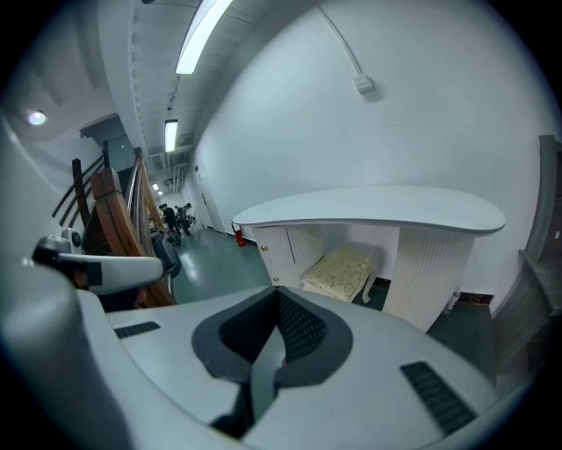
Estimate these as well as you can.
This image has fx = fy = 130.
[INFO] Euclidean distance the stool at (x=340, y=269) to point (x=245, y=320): 63.6cm
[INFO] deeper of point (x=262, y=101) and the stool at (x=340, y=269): Point (x=262, y=101)
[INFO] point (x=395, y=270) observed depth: 41.3cm
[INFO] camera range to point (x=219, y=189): 222.4cm
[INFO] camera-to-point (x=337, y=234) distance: 94.1cm
